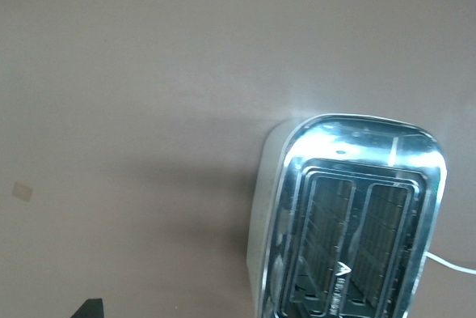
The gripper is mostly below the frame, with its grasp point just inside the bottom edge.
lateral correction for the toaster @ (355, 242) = Right
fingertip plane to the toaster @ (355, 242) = 13 cm
